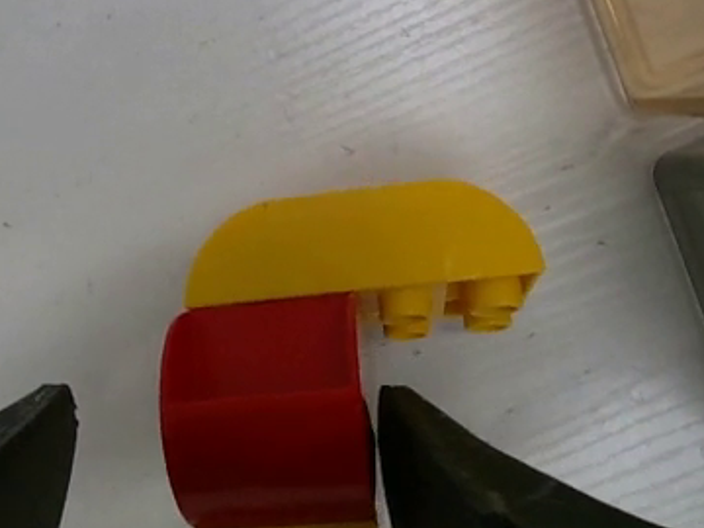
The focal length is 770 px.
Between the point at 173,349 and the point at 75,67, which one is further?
the point at 75,67

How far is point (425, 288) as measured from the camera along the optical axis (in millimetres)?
132

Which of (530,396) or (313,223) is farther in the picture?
(530,396)

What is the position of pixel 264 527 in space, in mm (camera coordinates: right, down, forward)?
(-14, 43, 122)

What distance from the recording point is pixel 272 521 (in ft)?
0.397

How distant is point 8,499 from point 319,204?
70 mm

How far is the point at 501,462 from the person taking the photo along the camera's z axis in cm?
10.3

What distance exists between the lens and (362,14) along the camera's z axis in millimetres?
160

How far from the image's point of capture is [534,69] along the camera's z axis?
0.161 metres

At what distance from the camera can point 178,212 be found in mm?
168

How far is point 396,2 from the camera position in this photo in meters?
0.160

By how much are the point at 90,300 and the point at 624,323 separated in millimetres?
117

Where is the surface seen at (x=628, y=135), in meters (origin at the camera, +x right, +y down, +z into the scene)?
(0.054, -0.025, 0.163)

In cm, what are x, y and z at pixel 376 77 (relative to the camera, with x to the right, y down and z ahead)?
(0.4, -3.8, 16.2)

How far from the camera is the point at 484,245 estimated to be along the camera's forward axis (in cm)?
13.0

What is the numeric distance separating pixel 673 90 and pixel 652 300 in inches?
1.65

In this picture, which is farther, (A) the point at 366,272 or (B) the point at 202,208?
(B) the point at 202,208

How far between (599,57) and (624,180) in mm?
25

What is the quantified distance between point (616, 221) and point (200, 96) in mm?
90

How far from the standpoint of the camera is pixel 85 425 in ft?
0.579
